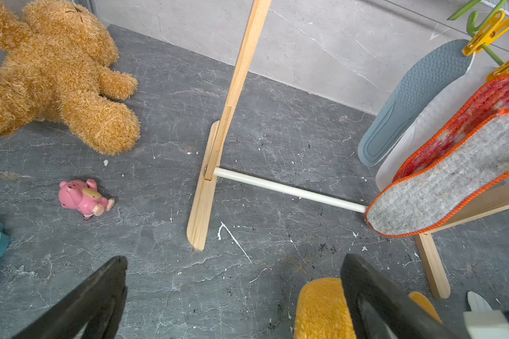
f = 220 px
Prompt: In a top-to-bottom list of what's in the photo, would the pink toy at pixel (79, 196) be placed after the blue-grey insole?
[A] no
[B] yes
Response: [B] yes

Prompt: Gripper's trailing side when heading for the blue-grey insole, camera view: left or right?
[A] right
[B] left
Response: [B] left

Prompt: Which way in the image would the blue-grey insole need to slide to cover the pink toy, right or left?
[A] right
[B] left
Response: [B] left

Prompt: Moving the pink toy away from the photo's centre by pushing: which side is the pusher on, left or right?
[A] right
[B] left
Response: [A] right

